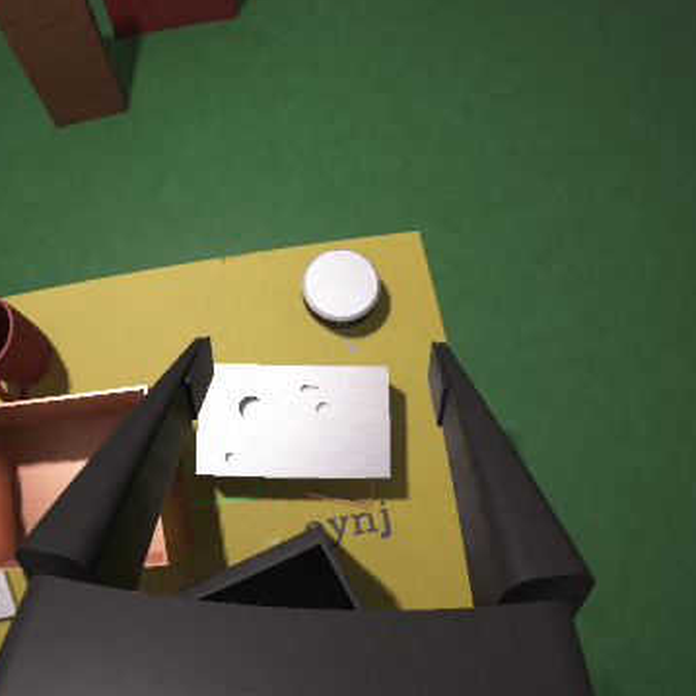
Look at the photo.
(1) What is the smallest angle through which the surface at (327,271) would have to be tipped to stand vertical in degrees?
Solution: 90
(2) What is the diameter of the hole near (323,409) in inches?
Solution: 0.6
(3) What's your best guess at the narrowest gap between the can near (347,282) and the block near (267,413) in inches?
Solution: 2.1
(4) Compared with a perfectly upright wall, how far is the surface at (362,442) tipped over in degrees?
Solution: 90
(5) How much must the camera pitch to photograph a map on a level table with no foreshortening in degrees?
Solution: 16
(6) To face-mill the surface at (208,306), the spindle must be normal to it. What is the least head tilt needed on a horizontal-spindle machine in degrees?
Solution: 90
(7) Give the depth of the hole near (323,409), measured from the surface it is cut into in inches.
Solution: 0.2
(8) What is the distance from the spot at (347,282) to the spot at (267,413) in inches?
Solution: 6.5
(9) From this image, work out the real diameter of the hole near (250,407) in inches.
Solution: 0.9
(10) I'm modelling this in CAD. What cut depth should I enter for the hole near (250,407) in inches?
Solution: 0.5
